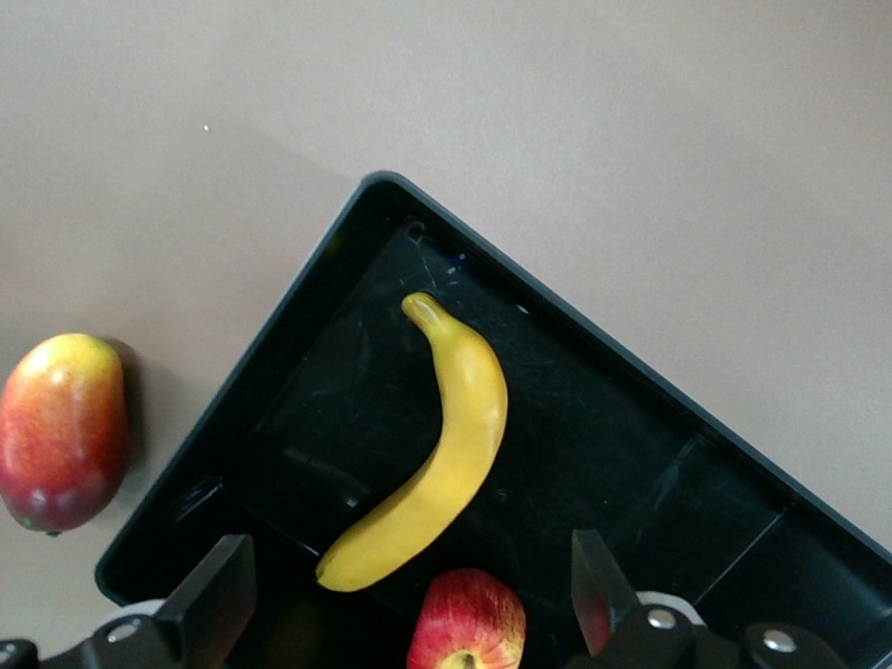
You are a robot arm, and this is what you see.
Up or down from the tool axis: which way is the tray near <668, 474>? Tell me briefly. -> It's down in the gripper's frame.
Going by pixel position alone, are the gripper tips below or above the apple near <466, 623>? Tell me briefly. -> In the photo, the gripper tips are above the apple near <466, 623>.
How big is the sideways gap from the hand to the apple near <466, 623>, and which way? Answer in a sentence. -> The lateral move that lines the hand up with the apple near <466, 623> is 1.9 cm right.
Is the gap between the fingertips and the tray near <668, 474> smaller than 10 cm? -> No.
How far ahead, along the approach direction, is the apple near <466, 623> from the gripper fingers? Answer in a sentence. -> Projected onto the approach axis, the distance from the fingertips to the apple near <466, 623> comes to 12.2 cm.
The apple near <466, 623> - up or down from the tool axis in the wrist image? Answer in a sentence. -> To point straight at the apple near <466, 623>, the robot's hand shifts in its camera picture down.
